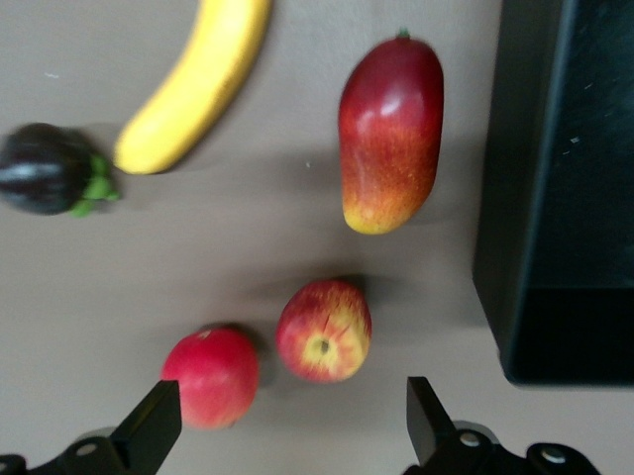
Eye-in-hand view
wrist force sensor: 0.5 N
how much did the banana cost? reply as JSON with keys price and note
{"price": null, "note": "can't tell the price from a photo"}
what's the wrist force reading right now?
0.5 N
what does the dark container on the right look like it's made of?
It looks like it's made of plastic.
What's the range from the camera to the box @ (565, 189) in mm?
272 millimetres
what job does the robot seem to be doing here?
It seems to be picking up items from the table, possibly to sort them into the container.
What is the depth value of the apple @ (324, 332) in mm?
260 millimetres
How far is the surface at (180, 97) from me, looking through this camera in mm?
236 millimetres
